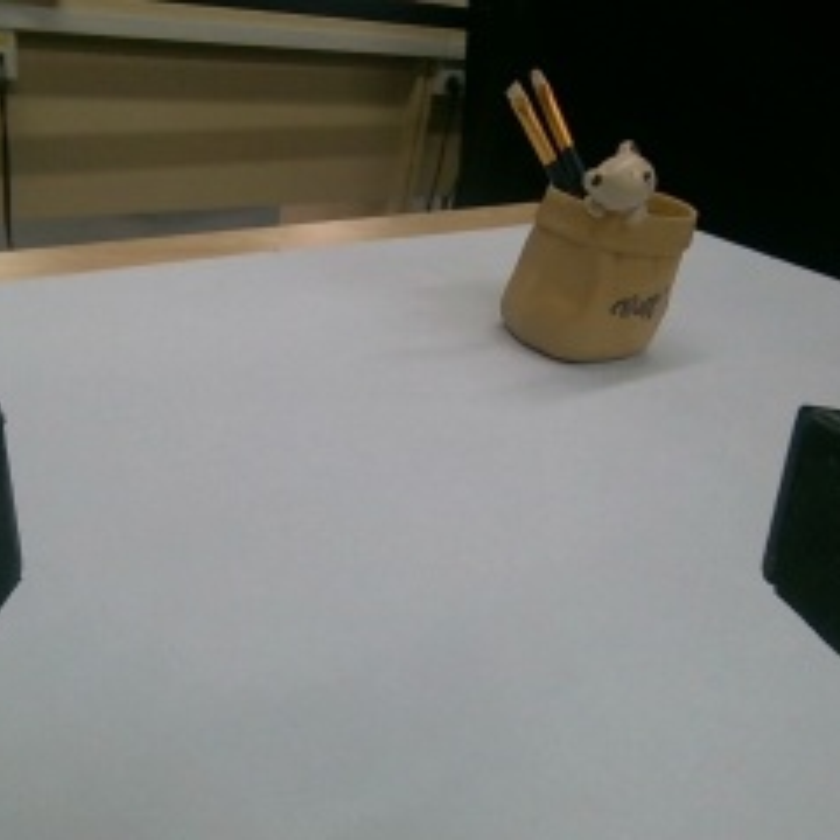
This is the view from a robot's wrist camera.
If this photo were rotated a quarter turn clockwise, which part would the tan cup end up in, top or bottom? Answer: Bottom
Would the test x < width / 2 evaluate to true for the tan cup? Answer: No
